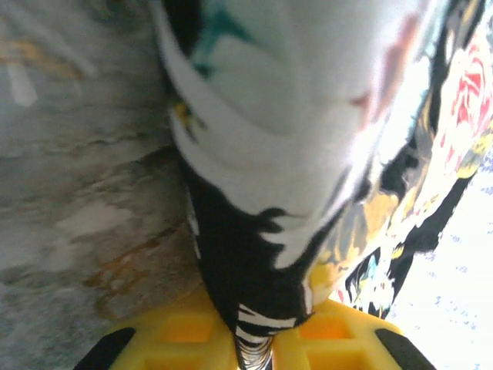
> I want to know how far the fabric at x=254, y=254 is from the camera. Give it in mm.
The fabric at x=254, y=254 sits about 46 millimetres away.
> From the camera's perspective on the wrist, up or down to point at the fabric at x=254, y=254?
Looks like up.
